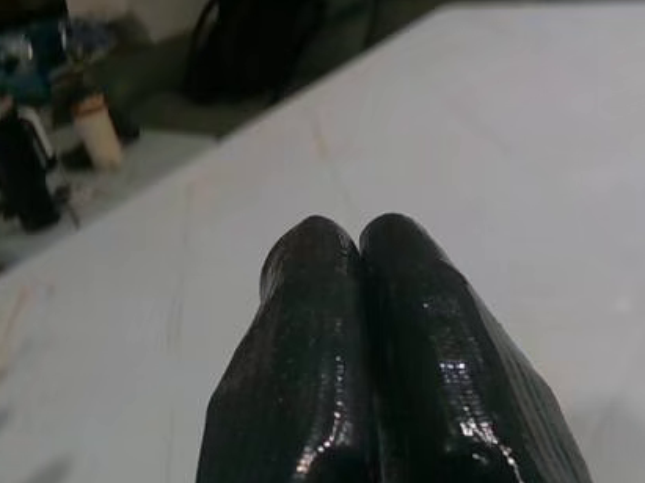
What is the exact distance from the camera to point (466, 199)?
0.37 metres

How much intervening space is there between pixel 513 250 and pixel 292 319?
0.892 feet

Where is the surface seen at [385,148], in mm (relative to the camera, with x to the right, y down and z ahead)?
(44, -67, 457)

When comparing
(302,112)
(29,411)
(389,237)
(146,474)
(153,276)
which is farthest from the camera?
(302,112)

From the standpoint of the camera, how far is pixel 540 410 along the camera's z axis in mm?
64

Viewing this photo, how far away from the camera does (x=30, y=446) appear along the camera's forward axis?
269 mm

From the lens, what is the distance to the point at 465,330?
0.07 m

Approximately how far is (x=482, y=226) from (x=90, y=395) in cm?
21.3

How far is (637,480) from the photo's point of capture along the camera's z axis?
8.10 inches

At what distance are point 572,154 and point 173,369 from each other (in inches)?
10.53

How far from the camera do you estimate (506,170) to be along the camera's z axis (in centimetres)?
39.4

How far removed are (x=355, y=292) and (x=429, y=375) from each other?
0.61 inches

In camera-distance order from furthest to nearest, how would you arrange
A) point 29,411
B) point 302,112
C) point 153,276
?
point 302,112, point 153,276, point 29,411

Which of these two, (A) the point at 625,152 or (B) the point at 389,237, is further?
(A) the point at 625,152

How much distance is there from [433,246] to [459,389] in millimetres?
30

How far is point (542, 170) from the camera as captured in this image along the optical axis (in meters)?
0.39

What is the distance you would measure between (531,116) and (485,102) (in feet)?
0.16

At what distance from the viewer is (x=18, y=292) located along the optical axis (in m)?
0.38

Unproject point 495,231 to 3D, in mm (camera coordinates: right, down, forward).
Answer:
(91, -6, 340)

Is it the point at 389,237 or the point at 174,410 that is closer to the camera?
the point at 389,237

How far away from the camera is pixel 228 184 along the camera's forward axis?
457mm

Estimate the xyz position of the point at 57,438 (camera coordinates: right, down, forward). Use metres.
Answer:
(-0.111, 0.082, 0.270)
